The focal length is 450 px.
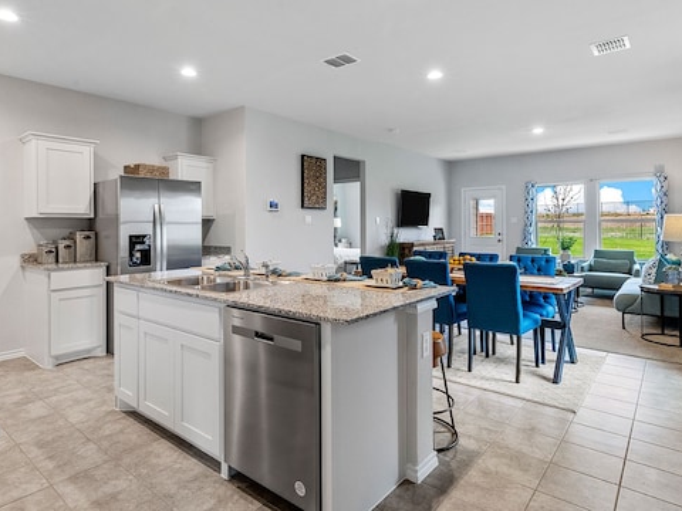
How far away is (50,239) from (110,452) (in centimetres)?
275

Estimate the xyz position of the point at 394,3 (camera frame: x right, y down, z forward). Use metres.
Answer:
(0.33, -1.63, 2.96)

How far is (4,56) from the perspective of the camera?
353cm

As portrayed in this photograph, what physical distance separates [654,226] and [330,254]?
5.78 meters

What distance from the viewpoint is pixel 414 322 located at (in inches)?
88.9

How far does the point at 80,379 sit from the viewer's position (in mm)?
3644

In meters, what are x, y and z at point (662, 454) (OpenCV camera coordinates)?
(1.75, 1.10, 2.65)

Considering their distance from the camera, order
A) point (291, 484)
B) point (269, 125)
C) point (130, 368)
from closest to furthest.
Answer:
point (291, 484) → point (130, 368) → point (269, 125)

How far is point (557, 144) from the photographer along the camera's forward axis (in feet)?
27.0

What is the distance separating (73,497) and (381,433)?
4.90ft

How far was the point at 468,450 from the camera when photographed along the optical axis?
2.63 metres

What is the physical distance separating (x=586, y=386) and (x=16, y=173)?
5322 millimetres

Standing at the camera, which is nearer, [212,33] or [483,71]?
[212,33]

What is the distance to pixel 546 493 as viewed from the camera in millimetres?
2242

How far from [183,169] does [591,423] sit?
453cm

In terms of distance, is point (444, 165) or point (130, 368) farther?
point (444, 165)

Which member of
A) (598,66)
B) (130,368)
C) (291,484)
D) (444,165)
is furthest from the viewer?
(444,165)

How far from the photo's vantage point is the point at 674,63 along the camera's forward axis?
4.28 metres

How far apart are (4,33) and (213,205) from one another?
2.75 meters

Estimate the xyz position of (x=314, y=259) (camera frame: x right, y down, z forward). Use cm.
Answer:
(-39, 5, 637)

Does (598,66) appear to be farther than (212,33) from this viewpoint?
Yes

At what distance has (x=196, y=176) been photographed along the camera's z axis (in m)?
5.30

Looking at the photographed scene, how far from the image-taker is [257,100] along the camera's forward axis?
16.4ft
